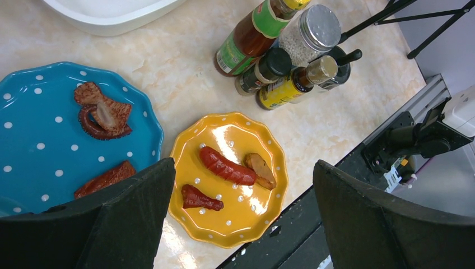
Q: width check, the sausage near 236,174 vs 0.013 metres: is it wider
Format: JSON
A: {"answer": true}
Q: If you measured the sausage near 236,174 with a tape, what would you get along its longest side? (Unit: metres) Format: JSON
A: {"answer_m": 0.092}
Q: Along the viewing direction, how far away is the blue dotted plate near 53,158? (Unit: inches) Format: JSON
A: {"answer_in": 11.1}
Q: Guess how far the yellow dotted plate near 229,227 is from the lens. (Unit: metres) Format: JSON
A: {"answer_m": 0.361}
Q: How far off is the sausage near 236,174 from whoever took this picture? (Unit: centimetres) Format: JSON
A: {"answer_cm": 34.5}
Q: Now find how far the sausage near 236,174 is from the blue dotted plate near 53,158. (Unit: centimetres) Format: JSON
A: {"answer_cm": 22.5}
